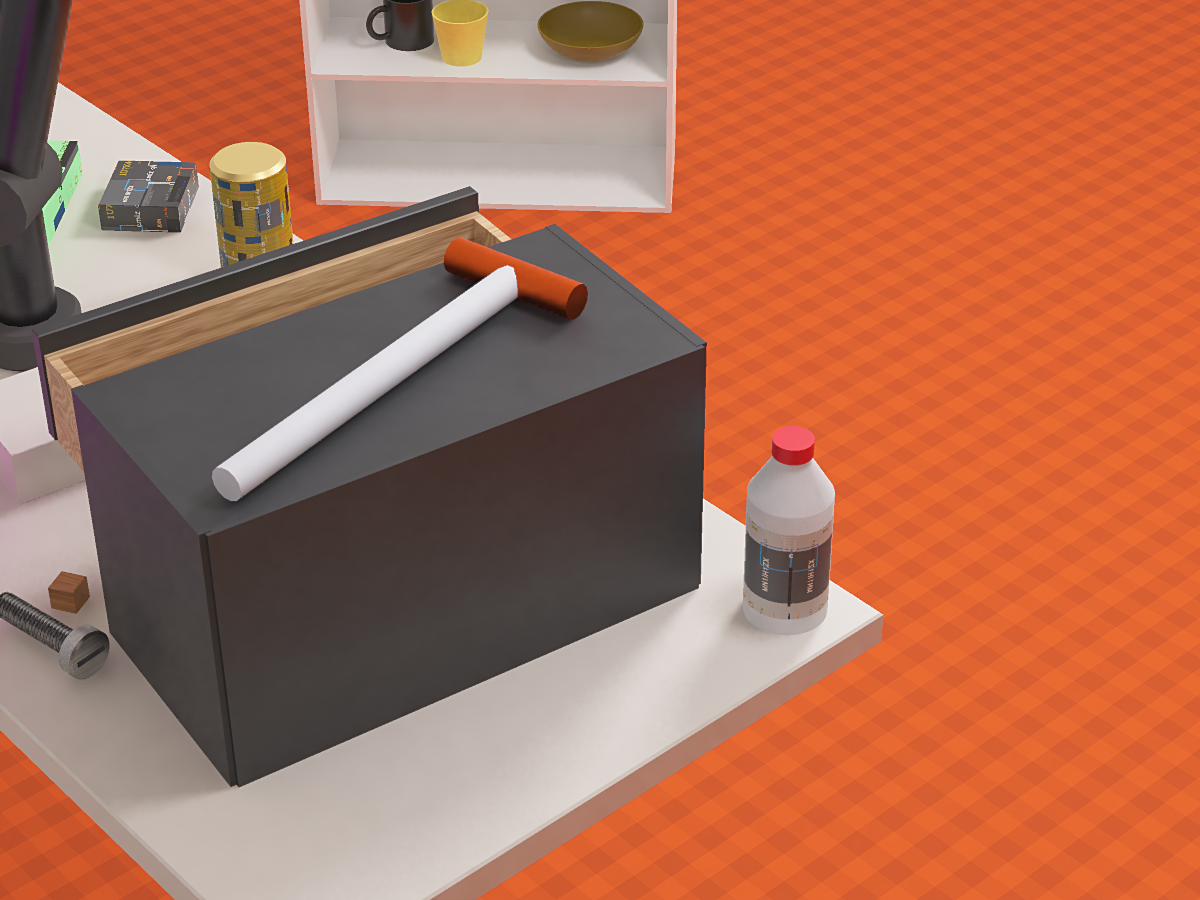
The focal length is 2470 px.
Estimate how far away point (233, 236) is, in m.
2.151
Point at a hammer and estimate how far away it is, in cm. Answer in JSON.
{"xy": [404, 357], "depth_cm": 167.6}
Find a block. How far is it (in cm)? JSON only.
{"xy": [68, 592], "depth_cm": 181.8}
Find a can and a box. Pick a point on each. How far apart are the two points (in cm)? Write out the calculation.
Can: at (250, 201), depth ≈ 212.7 cm
Box: at (148, 196), depth ≈ 227.4 cm
Difference in the image plane ≈ 11.7 cm
Depth difference = 227.4 - 212.7 = 14.7 cm
Distance = √(difference in the image plane² + depth difference²) = √(11.7² + 14.7²) = 18.8 cm
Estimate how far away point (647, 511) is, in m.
1.775
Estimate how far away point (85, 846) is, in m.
2.746
